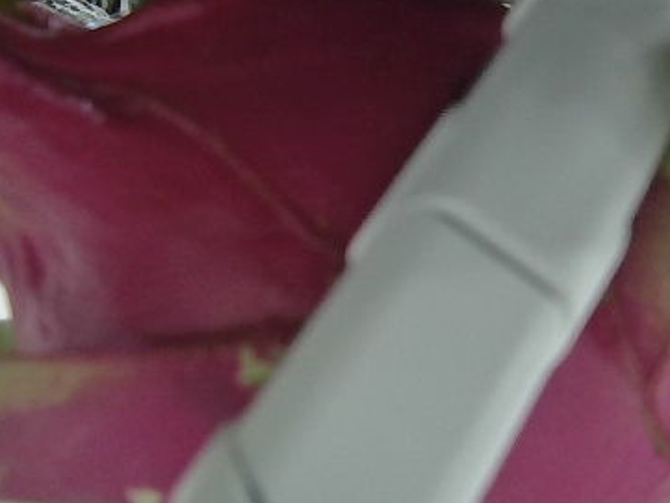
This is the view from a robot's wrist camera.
Give me the depth of the spot at (201, 468). Use mm. No need to be exact.
70
Tell me the distance between the camera and the spot at (201, 104). Use mm. No need to be exact.
86
closest to cam between the spot at (0, 244) and the spot at (587, 223)?
spot at (587, 223)
how far away is the spot at (158, 201) from the camera in this shot
Use mm. No need to be exact.
85
Estimate the camera's range to the spot at (67, 275). Use mm. No need to be exact.
92
please estimate depth for the spot at (210, 275)
Use mm. No need to be exact.
87
